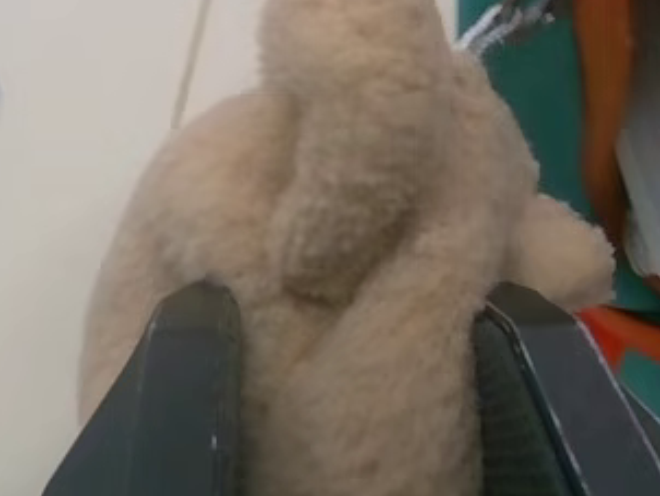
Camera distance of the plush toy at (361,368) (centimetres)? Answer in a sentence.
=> The estimated depth of the plush toy at (361,368) from the camera is 8.0cm.
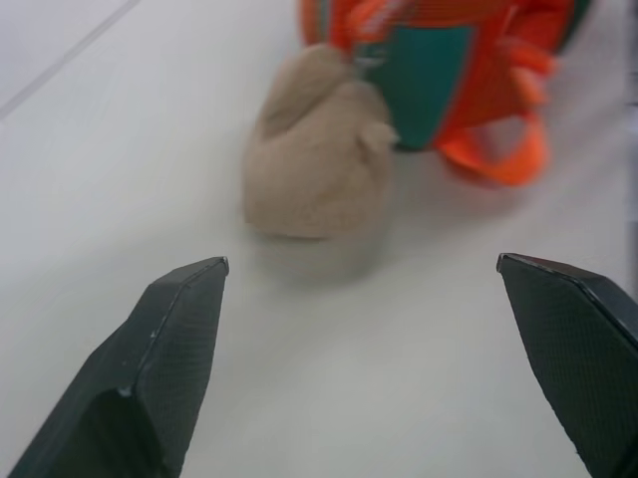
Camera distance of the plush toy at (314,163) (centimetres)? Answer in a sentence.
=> The estimated depth of the plush toy at (314,163) from the camera is 17.9cm.
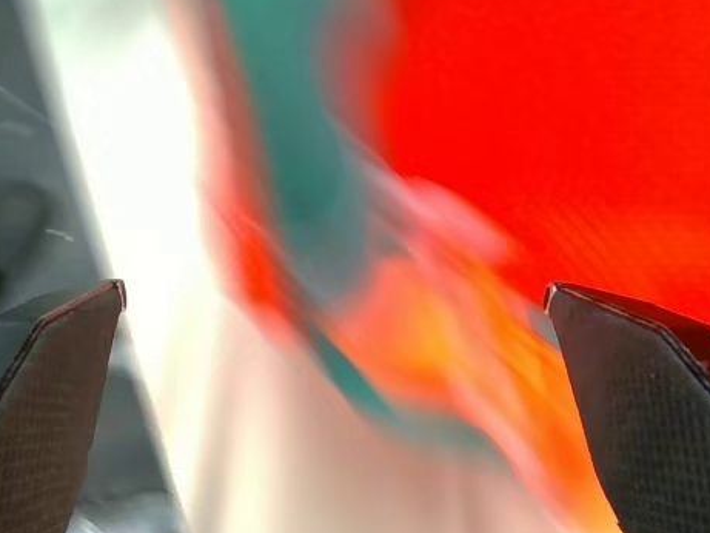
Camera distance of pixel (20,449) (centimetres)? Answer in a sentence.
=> The estimated depth of pixel (20,449) from the camera is 6.3cm.
